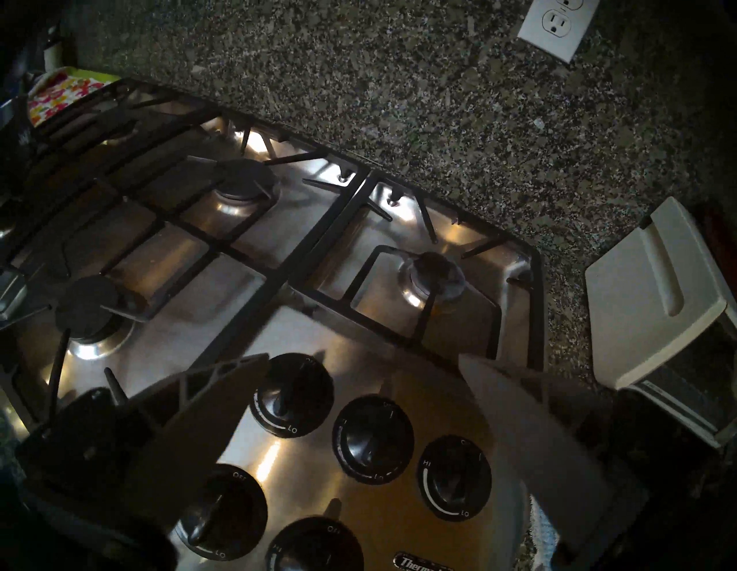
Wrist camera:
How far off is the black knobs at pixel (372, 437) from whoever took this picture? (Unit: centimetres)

20.5

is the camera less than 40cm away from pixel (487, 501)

Yes

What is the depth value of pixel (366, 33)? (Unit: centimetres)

32.9

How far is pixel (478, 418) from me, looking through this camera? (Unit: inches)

9.7

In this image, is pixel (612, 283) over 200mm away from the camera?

Yes

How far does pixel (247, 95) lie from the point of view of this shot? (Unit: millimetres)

472

